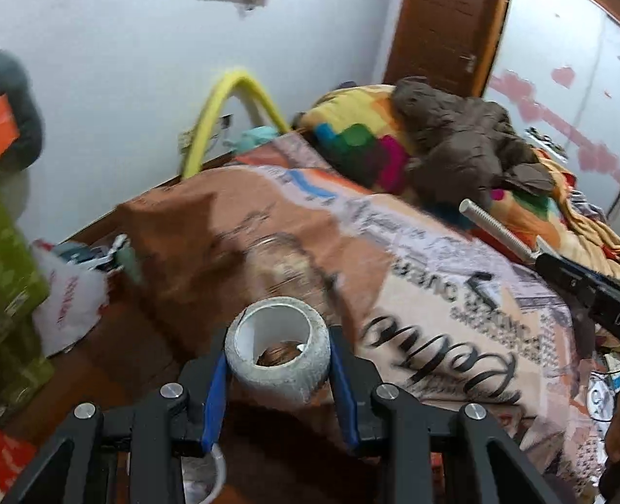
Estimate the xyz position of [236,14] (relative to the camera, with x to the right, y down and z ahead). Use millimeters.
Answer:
(-282, -1020, 946)

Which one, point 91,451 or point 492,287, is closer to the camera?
point 91,451

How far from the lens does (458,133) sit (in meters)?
0.578

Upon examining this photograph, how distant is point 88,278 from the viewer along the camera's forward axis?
0.669m

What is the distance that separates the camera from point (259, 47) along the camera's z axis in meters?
1.187

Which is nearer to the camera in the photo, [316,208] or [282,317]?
[282,317]

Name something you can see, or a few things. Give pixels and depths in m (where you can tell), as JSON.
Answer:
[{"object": "white plastic bag", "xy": [69, 296], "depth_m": 0.615}, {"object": "razor handle", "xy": [499, 233]}, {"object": "white tape roll", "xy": [280, 352]}, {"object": "round container", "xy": [200, 479], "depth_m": 0.504}]

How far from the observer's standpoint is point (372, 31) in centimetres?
206.0

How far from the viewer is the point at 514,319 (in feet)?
1.422

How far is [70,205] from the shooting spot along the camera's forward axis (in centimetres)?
78.6

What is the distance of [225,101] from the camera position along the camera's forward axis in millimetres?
1216

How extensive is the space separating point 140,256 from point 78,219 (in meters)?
0.668

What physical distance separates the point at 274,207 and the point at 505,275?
0.478 meters

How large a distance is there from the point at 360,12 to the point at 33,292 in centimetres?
254.7

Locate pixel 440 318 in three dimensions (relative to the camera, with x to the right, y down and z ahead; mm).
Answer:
(196, 96, 407)

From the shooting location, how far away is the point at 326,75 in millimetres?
1847

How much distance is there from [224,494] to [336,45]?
93.99 inches

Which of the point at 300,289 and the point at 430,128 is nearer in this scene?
the point at 300,289
